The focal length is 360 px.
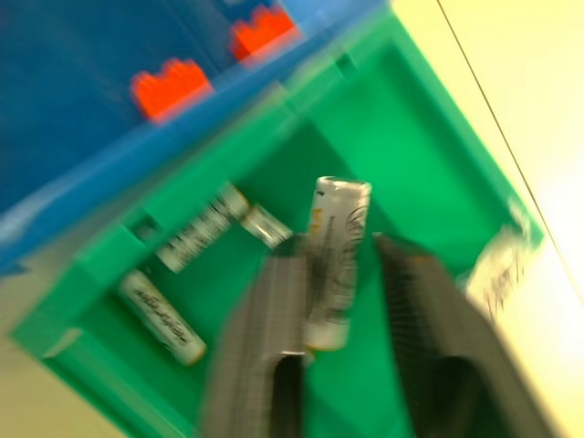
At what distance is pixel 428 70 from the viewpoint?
13.7cm

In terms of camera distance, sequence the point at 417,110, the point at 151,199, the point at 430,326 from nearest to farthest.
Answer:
the point at 430,326
the point at 151,199
the point at 417,110

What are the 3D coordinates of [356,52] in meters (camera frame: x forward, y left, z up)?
(0.125, -0.024, 0.058)

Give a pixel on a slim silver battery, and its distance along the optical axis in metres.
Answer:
[336,261], 0.099 metres

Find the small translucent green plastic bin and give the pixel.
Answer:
(429, 172)

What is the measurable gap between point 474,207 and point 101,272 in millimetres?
146

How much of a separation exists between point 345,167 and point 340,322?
4.07 inches

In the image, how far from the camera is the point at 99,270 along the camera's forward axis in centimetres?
9.6

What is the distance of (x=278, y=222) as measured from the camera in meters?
0.18

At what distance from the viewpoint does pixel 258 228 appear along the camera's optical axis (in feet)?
0.59

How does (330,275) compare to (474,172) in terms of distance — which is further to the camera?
(474,172)

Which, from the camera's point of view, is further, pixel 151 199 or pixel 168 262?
pixel 168 262

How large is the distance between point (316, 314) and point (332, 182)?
37 millimetres

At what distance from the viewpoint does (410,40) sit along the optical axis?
13.4 centimetres

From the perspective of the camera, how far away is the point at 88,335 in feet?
0.35

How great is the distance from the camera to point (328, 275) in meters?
0.10

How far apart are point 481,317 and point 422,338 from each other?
1.1 centimetres

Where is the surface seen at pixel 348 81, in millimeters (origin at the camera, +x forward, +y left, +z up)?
(126, -21, 48)

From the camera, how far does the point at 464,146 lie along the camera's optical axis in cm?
14.4
